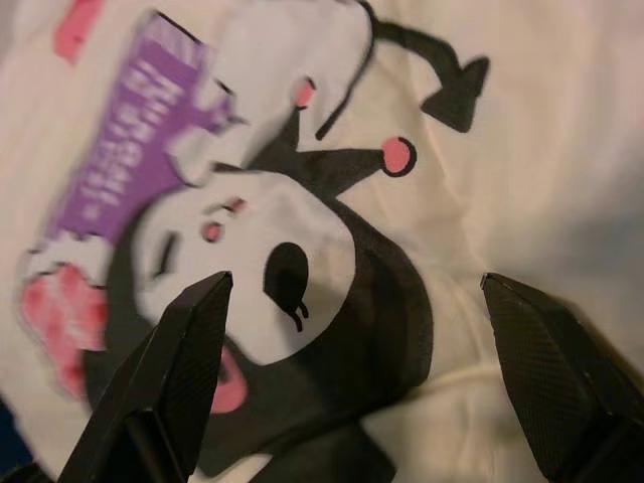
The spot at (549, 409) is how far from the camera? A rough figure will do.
8 centimetres
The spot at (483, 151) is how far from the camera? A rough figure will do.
11 centimetres
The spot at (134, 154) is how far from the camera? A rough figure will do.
19 centimetres
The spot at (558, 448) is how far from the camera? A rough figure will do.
7 centimetres
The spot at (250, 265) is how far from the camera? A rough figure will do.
14 centimetres
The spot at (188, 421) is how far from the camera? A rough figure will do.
8 centimetres
